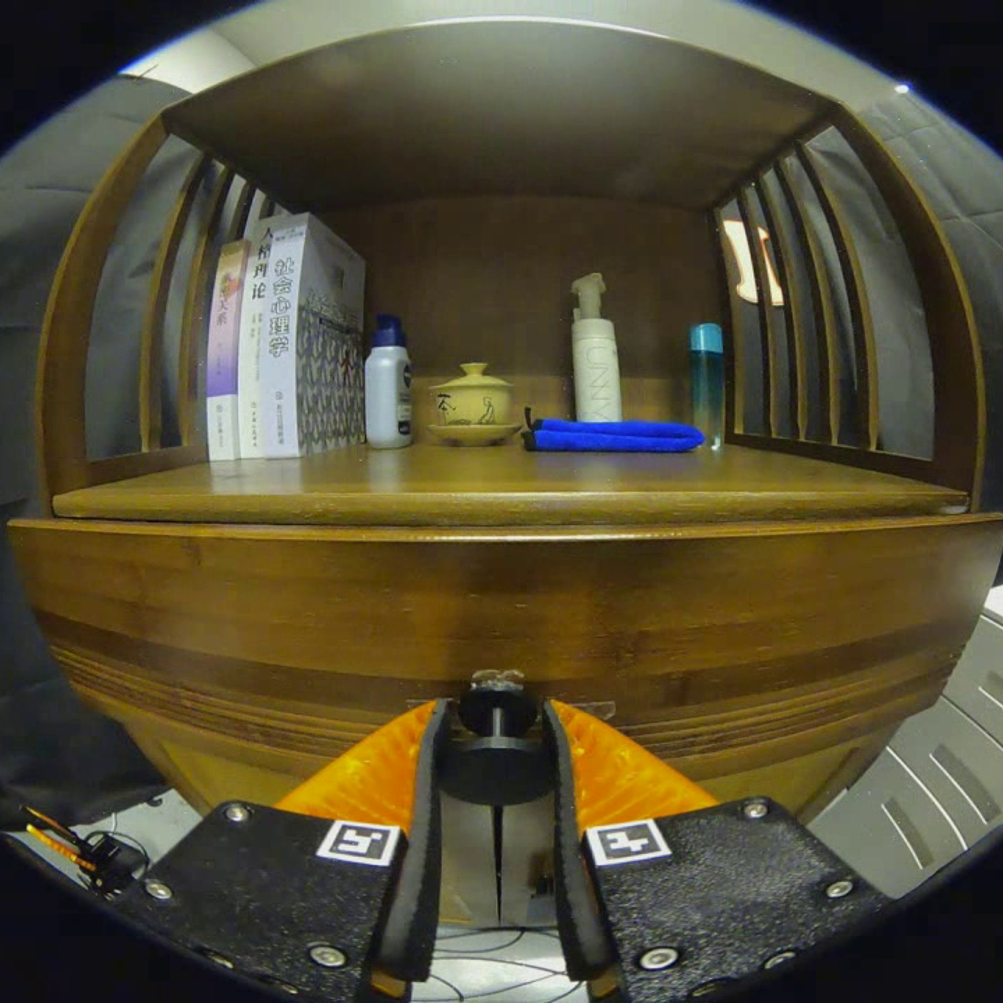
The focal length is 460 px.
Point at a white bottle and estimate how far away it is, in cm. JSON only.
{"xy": [386, 390], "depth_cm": 37.2}
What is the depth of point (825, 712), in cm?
15.7
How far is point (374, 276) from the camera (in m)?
0.456
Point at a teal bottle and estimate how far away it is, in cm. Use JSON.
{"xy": [705, 378], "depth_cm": 39.3}
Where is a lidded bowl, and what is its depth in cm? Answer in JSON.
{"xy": [471, 403], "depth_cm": 37.6}
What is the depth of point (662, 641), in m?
0.153
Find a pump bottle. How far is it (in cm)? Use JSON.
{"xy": [595, 355], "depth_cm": 39.8}
